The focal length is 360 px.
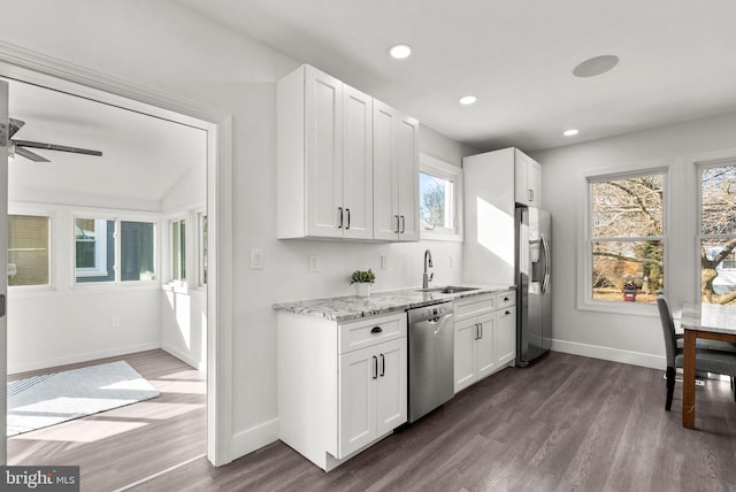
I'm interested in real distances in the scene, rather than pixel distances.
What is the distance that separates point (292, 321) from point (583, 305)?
3813 mm

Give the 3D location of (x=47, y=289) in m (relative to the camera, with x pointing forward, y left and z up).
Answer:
(4.44, 3.92, -0.53)

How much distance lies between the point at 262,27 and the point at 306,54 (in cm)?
38

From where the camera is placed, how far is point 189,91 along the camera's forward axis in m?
2.08

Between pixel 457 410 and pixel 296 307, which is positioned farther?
pixel 457 410

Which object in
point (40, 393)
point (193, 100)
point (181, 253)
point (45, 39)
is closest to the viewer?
point (45, 39)

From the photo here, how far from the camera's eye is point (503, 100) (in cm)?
334

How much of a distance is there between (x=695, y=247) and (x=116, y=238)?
7069 millimetres

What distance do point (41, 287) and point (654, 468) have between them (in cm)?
613

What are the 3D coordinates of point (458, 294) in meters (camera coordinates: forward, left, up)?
(3.11, -0.77, -0.42)

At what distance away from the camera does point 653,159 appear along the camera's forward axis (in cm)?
403

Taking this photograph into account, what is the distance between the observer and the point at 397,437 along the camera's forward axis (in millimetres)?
2477

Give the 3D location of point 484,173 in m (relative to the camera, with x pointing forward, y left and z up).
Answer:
(4.30, -1.38, 0.87)

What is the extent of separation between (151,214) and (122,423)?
11.0 ft

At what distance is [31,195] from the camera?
4.33 metres

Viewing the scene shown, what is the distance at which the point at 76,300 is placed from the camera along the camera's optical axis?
180 inches

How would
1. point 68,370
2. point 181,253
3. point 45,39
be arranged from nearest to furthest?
point 45,39 < point 68,370 < point 181,253

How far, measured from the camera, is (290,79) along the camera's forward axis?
2408 mm

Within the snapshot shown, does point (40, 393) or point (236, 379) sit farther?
point (40, 393)

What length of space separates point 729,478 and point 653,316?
7.86 ft

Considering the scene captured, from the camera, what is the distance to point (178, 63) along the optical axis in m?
2.04

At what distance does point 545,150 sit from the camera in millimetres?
4789

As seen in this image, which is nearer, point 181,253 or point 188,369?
point 188,369
